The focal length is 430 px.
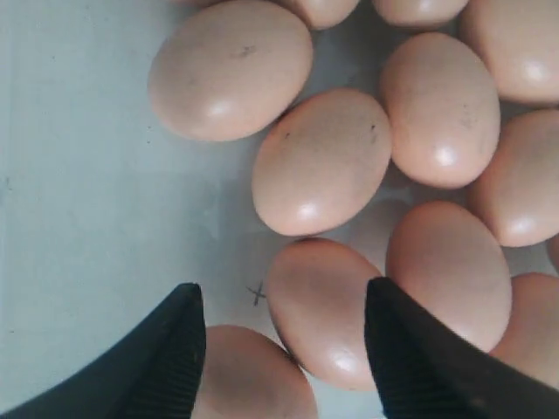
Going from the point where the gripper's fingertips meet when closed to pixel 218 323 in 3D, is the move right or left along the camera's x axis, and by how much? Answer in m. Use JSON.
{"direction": "left", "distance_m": 0.026}

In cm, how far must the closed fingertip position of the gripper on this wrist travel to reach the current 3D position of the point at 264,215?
3.5

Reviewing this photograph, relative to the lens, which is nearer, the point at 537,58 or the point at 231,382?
the point at 231,382

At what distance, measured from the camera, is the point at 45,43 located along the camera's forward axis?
0.525 feet

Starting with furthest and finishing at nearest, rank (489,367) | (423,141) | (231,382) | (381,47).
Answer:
(381,47) > (423,141) > (231,382) > (489,367)

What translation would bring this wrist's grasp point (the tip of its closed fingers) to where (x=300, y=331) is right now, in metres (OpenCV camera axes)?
(0.005, 0.009, 0.015)

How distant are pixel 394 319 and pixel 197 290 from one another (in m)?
0.050

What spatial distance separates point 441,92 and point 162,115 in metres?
0.094

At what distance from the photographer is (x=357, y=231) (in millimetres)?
188

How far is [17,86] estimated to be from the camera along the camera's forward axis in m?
0.159

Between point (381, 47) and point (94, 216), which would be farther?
point (381, 47)

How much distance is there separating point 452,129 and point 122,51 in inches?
4.90

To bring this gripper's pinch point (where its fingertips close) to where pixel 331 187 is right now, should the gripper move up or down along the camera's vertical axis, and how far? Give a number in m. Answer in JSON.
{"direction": "up", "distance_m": 0.036}

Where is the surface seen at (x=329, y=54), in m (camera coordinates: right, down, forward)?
(0.022, -0.058, 0.182)

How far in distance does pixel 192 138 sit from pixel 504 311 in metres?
0.119

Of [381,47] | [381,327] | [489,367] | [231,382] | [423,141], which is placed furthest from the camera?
[381,47]

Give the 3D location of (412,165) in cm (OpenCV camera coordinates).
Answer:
(5.0, -1.0, 16.1)

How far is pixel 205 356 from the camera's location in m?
0.123

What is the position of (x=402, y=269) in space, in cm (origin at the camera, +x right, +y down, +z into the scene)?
(4.3, 2.6, 14.8)

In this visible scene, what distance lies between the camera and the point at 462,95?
14.6cm

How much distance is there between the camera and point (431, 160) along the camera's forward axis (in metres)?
0.154

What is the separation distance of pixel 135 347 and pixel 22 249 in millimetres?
102

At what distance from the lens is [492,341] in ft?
0.471

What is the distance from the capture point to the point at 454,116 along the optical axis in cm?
14.7

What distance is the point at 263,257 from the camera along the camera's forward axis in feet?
0.590

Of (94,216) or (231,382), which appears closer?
(231,382)

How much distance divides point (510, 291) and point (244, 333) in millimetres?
92
